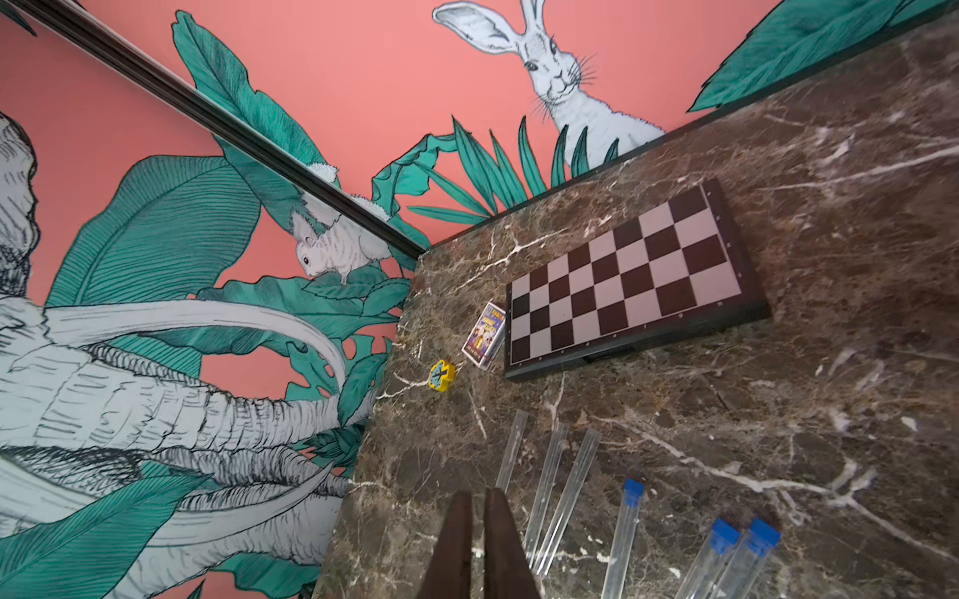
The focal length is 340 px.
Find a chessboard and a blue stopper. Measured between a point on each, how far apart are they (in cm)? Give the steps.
Chessboard: pixel (661, 281), depth ≈ 34.3 cm
Blue stopper: pixel (634, 487), depth ≈ 30.4 cm
Difference across the image ≈ 18.3 cm
Depth difference = 34.3 − 30.4 = 3.9 cm
Total distance = √(difference across the image² + depth difference²) = √(18.3² + 3.9²) = 18.7 cm
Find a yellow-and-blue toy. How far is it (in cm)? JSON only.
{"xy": [444, 371], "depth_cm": 57.5}
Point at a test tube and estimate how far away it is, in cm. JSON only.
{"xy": [627, 516], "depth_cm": 30.4}
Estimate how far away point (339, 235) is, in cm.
79.2
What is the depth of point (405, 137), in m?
0.597
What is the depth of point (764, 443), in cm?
26.2
